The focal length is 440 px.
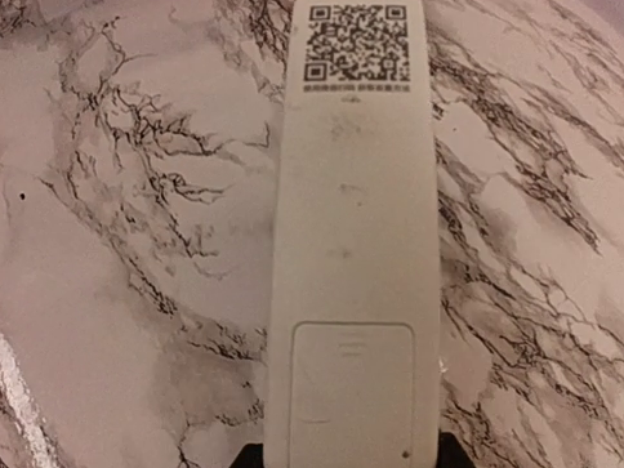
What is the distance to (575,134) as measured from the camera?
26.6 cm

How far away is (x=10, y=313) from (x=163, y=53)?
0.565 ft

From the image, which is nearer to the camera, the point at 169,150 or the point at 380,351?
the point at 380,351

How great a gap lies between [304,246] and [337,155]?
2.1cm

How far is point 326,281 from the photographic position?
87mm

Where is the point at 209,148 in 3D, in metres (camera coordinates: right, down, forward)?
(-0.051, -0.042, 0.213)

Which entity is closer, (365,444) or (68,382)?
(365,444)

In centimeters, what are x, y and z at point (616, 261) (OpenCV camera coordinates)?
(17.6, 1.6, 21.6)

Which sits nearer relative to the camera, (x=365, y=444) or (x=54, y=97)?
(x=365, y=444)

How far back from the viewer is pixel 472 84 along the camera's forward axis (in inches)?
10.70

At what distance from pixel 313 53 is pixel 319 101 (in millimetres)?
14

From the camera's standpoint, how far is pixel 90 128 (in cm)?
21.0

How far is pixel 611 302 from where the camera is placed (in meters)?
0.200

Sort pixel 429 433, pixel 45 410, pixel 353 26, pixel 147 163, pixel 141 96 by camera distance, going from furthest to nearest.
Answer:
pixel 141 96 > pixel 147 163 > pixel 45 410 > pixel 353 26 > pixel 429 433

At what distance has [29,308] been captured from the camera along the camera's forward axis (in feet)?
0.524

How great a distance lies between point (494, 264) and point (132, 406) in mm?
172

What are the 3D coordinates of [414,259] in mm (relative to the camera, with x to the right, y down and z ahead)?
(20, 5, 86)

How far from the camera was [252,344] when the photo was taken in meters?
0.168

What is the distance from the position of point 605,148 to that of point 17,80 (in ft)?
1.295

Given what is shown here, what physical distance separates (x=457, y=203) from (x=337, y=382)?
0.159 m

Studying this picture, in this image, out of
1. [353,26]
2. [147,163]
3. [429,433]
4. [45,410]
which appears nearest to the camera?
[429,433]

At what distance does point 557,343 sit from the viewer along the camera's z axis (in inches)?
7.28

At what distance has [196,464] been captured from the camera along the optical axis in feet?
0.466
